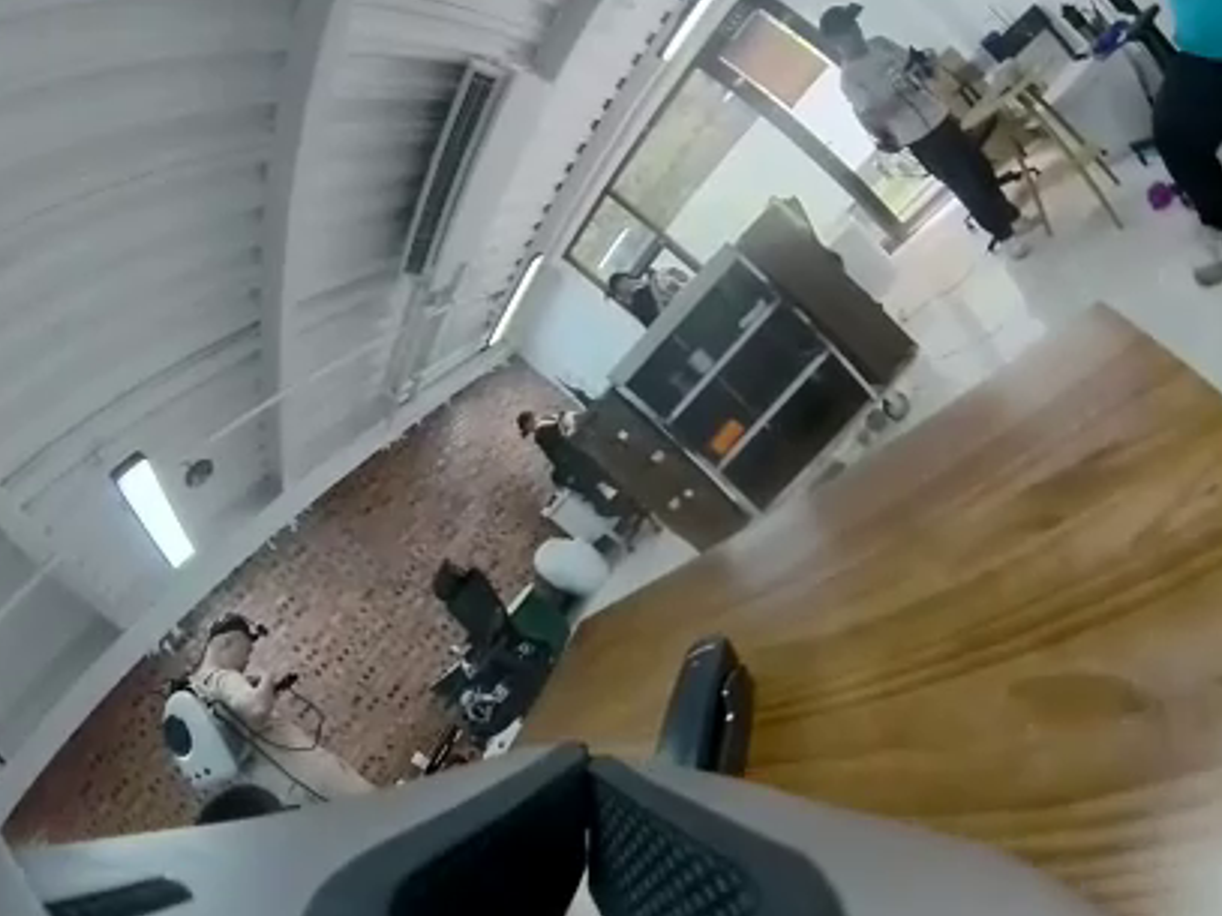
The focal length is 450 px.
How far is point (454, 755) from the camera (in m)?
2.600
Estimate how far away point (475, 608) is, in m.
2.142
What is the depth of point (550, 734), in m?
0.614
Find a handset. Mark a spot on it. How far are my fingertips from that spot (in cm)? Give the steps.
Where the fingertips would meet: at (555, 741), depth ≈ 10.7 cm
Handset: at (707, 707), depth ≈ 30.9 cm
Ahead = object depth - fingertip depth = 30.9 - 10.7 = 20.2 cm
Right of the fingertips ≈ 9.6 cm
Down from the fingertips ≈ 7.7 cm
Distance = √(ahead² + right² + down²) = √(20.2² + 9.6² + 7.7²) = 23.7 cm
